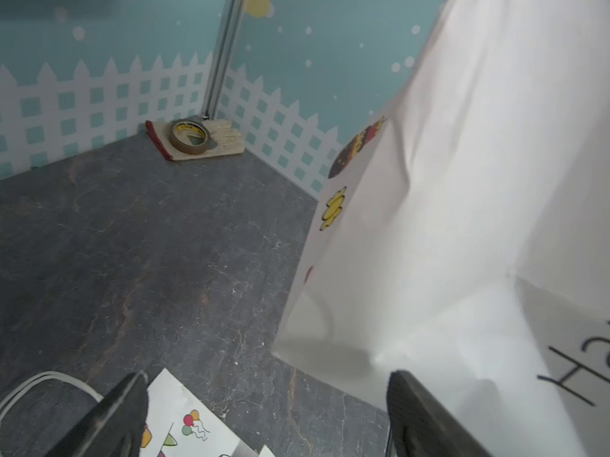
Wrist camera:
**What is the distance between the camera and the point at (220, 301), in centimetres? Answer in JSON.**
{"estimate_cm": 47.1}

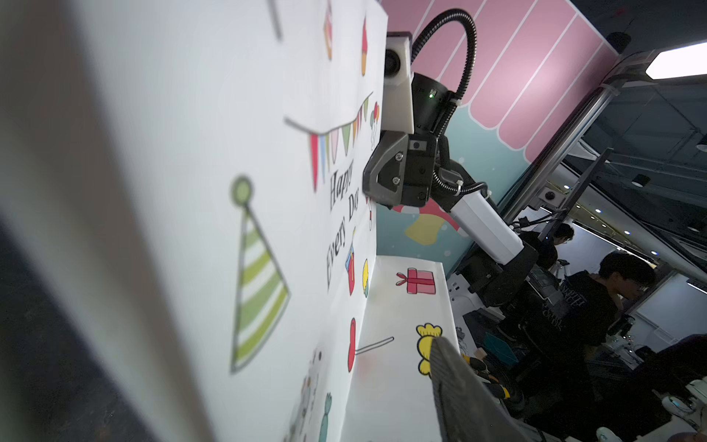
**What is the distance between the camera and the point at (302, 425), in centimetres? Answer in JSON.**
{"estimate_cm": 9.5}

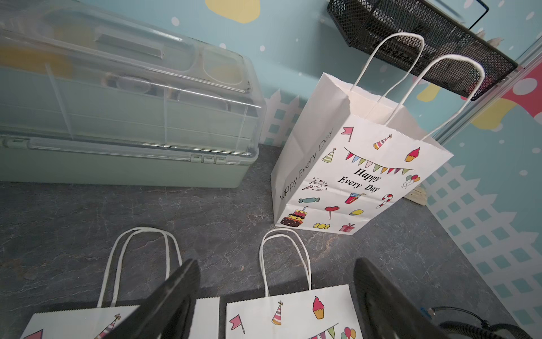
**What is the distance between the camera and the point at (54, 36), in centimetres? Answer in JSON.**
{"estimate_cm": 23.0}

